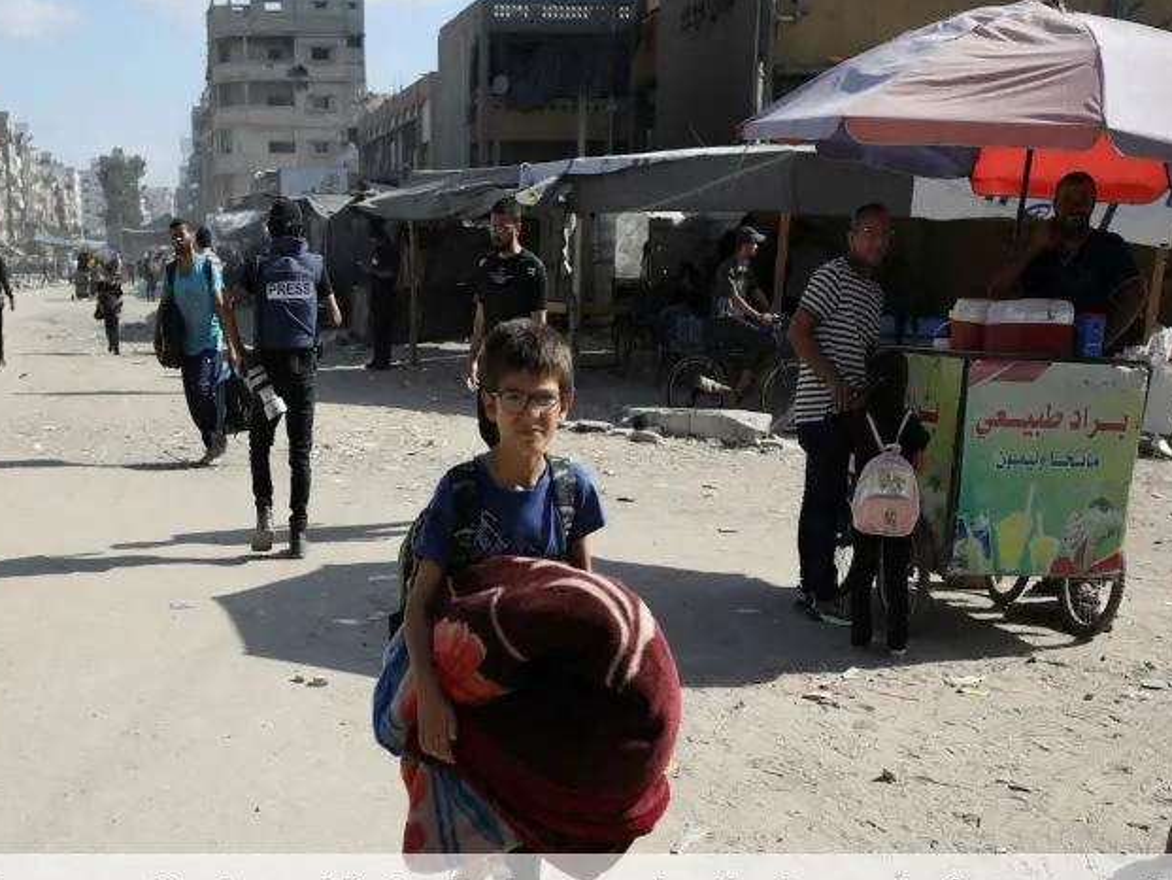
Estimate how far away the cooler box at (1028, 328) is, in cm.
597.7
